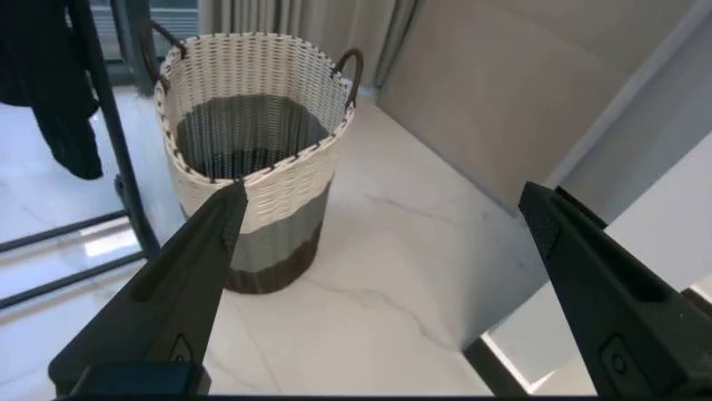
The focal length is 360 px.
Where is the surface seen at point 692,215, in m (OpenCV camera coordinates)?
(0.453, 0.020, 0.478)

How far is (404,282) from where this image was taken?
0.993m

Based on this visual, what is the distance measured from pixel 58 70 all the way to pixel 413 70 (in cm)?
127.6

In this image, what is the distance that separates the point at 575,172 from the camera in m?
1.194

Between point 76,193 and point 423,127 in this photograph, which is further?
point 423,127

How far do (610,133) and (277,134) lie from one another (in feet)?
3.294

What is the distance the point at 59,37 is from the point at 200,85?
1.022ft

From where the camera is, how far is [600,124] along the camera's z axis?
1.088 meters

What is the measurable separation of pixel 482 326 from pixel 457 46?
100.7cm

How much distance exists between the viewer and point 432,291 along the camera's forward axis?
3.256 feet

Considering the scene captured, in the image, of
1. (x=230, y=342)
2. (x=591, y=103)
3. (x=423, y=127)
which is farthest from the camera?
(x=423, y=127)

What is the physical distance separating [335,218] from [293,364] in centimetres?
46.0

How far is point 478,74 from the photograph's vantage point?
1322 mm

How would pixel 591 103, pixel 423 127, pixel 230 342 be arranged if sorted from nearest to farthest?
pixel 230 342
pixel 591 103
pixel 423 127

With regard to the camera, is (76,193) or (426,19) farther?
(426,19)

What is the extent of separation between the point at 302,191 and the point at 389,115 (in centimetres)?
114.8

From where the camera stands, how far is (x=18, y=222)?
81.9 cm

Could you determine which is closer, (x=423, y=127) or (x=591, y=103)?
(x=591, y=103)

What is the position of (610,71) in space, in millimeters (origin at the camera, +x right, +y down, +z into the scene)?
(744, -375, 1039)

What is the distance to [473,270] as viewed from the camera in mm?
1086

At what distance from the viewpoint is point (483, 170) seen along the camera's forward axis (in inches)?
54.24

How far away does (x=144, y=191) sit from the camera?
0.985 metres

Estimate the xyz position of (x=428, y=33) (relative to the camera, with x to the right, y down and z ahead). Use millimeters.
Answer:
(295, -666, 1434)
